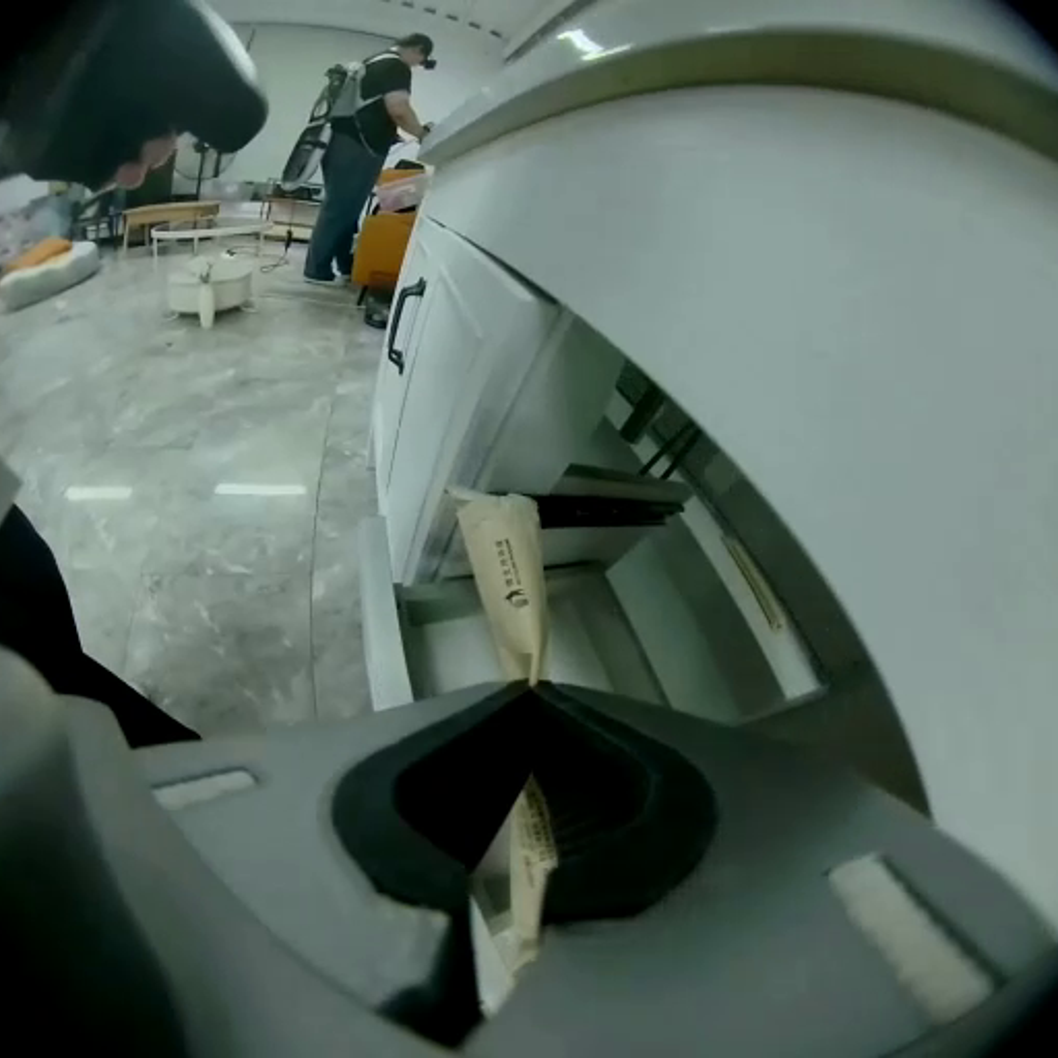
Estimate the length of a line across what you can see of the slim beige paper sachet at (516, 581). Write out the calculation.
Real size ≈ 2.6 cm
Edges: (478, 590), (545, 576)
Size in pixels = √((545 - 478)² + (590 - 576)²) = 68 px
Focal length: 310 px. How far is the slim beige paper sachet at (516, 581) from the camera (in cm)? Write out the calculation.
Distance = focal length × real size / size in pixels = 310 × 2.6 / 68 = 11.9 cm
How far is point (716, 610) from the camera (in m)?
0.48
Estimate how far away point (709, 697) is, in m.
0.45
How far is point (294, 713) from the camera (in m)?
0.42
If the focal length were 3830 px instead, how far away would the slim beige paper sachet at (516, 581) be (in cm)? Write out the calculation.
Distance = focal length × real size / size in pixels = 3830 × 2.6 / 68 = 146.4 cm
